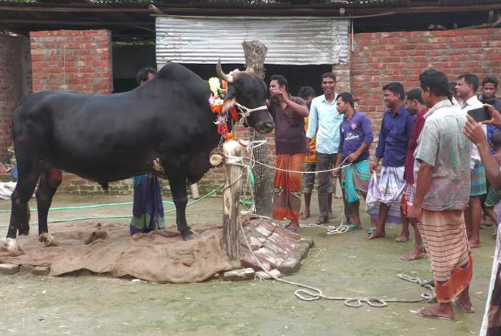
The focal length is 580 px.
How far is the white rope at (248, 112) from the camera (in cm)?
579.3
